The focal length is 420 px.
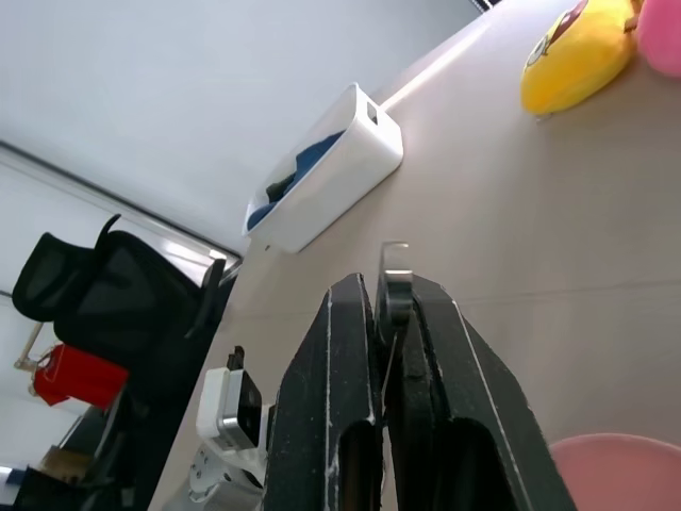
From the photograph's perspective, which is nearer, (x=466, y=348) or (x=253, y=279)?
(x=466, y=348)

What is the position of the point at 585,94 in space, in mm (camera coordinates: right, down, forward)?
(182, -118, 304)

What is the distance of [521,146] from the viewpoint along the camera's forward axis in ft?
1.163

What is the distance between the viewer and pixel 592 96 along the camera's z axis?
1.047 ft

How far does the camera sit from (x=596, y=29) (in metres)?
0.273

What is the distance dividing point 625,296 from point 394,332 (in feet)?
0.756

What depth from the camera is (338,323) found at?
0.073m

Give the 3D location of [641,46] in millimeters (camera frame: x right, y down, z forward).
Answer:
(183, -126, 250)

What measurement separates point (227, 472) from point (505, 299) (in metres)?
0.223

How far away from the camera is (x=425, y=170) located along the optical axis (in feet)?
1.521

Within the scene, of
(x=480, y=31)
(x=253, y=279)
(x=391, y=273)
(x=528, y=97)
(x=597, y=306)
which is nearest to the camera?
(x=391, y=273)

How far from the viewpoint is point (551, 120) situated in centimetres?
34.1

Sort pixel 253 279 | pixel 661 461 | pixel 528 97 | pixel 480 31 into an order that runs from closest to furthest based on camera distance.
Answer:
pixel 661 461, pixel 528 97, pixel 480 31, pixel 253 279

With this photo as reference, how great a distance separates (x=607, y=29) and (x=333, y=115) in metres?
0.333

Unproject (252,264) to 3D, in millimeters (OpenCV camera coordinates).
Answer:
(-158, 16, 794)

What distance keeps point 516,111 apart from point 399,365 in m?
0.375

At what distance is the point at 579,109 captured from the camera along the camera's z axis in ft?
1.062

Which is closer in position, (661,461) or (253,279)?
(661,461)

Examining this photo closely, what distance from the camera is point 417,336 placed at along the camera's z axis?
0.072 metres

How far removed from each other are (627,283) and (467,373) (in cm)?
22.9

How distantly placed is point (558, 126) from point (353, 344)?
1.114 feet

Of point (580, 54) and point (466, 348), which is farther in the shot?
point (580, 54)

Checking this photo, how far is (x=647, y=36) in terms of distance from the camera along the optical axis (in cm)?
24.4
